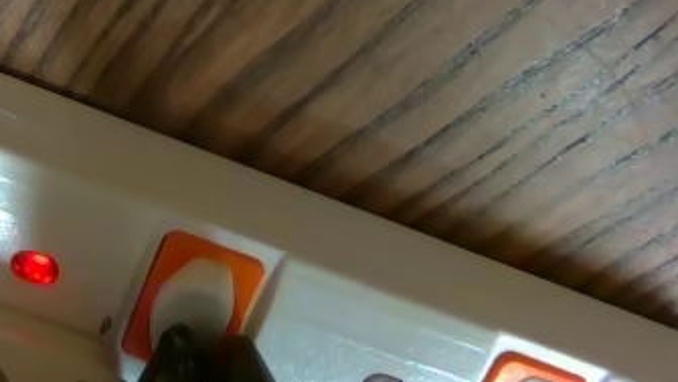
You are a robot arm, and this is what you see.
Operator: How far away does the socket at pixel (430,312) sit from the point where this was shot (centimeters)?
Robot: I'd say 10.1 centimeters.
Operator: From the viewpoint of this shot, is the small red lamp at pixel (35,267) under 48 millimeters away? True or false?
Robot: False.
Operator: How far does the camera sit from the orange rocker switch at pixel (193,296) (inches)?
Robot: That's 3.6 inches.
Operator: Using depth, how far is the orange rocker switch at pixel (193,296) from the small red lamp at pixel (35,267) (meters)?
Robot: My estimate is 0.022 meters.
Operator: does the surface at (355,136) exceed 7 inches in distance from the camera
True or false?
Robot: False.
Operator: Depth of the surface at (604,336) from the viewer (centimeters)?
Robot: That's 11.6 centimeters.
